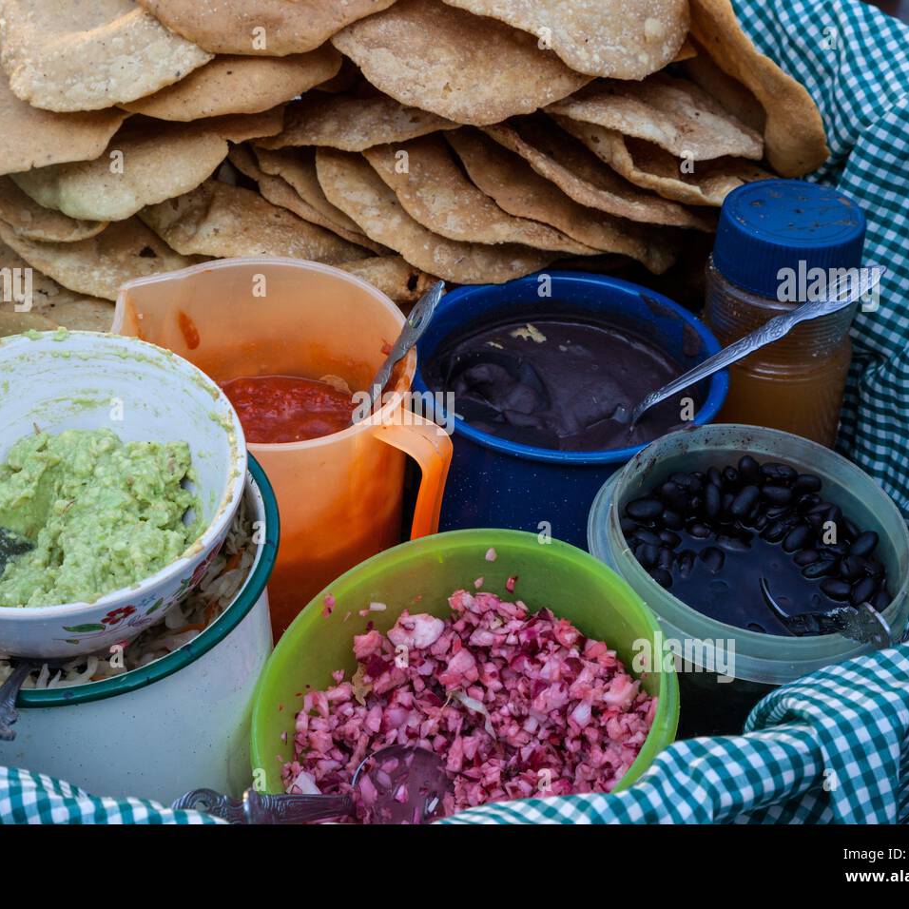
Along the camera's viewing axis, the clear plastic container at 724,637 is 0.696 m out.
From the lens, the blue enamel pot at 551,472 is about 0.755 m away.
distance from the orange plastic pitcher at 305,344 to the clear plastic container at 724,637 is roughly 0.252 m
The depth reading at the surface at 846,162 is 0.839 m.
